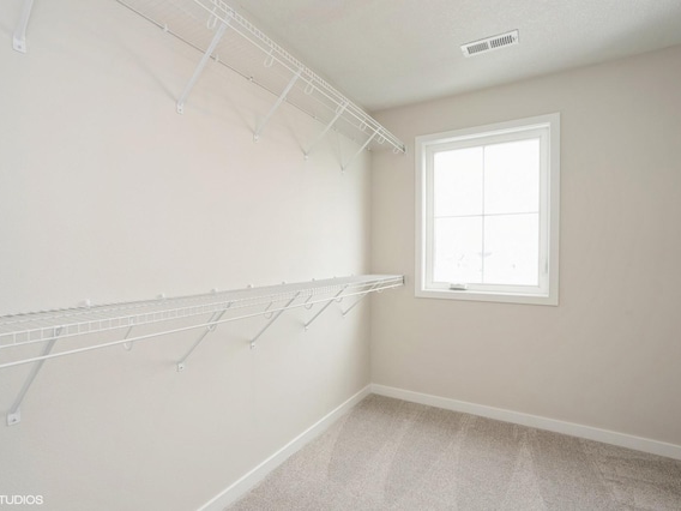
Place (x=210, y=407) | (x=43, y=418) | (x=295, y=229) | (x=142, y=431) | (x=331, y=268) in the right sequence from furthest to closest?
(x=331, y=268)
(x=295, y=229)
(x=210, y=407)
(x=142, y=431)
(x=43, y=418)

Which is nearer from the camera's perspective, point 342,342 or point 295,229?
point 295,229

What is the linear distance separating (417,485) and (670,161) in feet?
7.44

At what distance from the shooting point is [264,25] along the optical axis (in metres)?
1.79

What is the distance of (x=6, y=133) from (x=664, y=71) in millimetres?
3080

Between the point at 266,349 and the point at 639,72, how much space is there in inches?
105

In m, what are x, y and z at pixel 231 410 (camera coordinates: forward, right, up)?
(1.70, -0.51, -0.73)

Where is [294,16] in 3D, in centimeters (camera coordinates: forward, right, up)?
(173, -22, 113)

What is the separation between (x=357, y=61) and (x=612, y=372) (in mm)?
2424

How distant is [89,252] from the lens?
3.76ft

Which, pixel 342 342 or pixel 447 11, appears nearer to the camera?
pixel 447 11

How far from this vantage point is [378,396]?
300 centimetres

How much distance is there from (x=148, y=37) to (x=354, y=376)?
2427 mm

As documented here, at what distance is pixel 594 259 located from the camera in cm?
234

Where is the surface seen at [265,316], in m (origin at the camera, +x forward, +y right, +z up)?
(1.90, -0.39, -0.32)

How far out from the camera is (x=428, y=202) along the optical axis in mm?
2933

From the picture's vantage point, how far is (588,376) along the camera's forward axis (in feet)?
7.75

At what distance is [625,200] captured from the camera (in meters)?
2.26

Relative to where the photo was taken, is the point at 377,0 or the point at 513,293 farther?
the point at 513,293

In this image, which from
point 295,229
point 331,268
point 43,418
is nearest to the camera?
point 43,418

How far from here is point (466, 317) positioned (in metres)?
2.71

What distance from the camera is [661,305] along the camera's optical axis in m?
2.18

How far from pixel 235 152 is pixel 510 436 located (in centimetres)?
236
